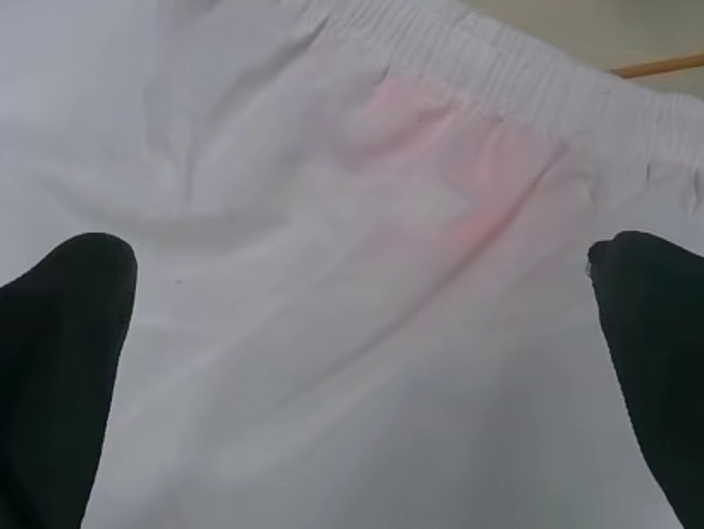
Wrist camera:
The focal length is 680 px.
Q1. Find the distance between pixel (64,373) and the camera. Report lengths in mm. Answer in JSON.
A1. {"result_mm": 72}

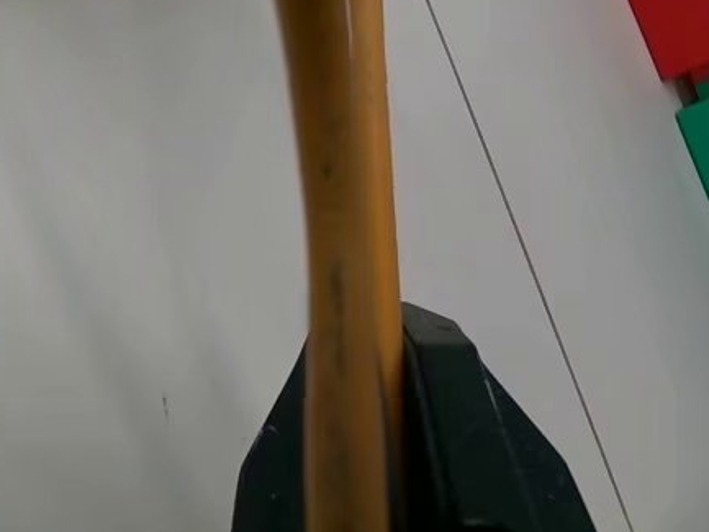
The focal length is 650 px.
Q2. Find the distance between pixel (695,76) and the camera. Report lengths in mm. Answer in JSON.
A2. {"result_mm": 433}

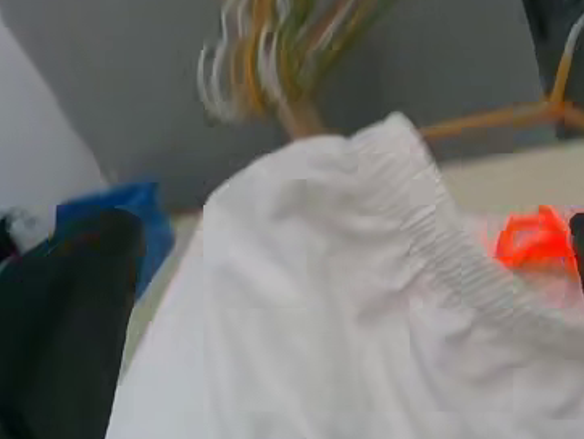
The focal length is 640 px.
Q3. Find the distance between pixel (242,73) and the camera. Report lengths in mm. Answer in JSON.
A3. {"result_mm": 498}

